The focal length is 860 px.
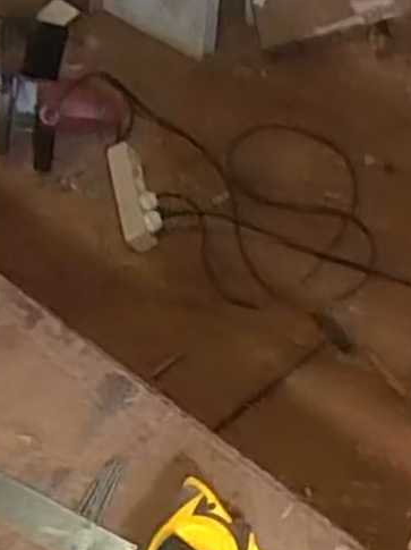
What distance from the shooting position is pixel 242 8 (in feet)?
5.29

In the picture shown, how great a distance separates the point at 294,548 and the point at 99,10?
1.36 m

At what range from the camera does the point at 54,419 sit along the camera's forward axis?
1.904 feet

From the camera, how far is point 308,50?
5.493 ft

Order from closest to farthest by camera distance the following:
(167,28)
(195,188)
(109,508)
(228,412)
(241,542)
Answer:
1. (241,542)
2. (109,508)
3. (228,412)
4. (195,188)
5. (167,28)

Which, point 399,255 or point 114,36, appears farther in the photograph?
point 114,36

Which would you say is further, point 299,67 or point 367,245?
point 299,67

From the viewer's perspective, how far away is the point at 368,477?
120.0 cm

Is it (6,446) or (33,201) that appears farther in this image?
(33,201)

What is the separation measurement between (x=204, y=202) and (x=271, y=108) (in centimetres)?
23.2

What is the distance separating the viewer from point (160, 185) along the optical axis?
4.920ft

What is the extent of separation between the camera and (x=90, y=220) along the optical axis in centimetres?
148.1

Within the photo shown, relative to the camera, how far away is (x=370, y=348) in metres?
1.32

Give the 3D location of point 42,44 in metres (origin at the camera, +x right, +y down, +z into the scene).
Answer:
(-0.266, -0.378, 1.483)

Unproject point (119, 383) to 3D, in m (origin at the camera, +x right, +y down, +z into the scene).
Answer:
(-0.057, 0.073, 0.585)

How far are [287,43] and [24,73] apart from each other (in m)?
0.49

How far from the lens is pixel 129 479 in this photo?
55.2 centimetres

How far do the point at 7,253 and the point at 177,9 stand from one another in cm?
54.3

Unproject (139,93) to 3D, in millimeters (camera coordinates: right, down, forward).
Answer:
(-122, -344, 1686)

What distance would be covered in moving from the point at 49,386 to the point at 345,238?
90.4 centimetres

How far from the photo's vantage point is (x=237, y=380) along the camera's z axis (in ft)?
4.33

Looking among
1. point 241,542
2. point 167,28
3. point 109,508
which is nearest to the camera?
point 241,542

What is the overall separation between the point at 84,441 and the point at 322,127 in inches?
41.96
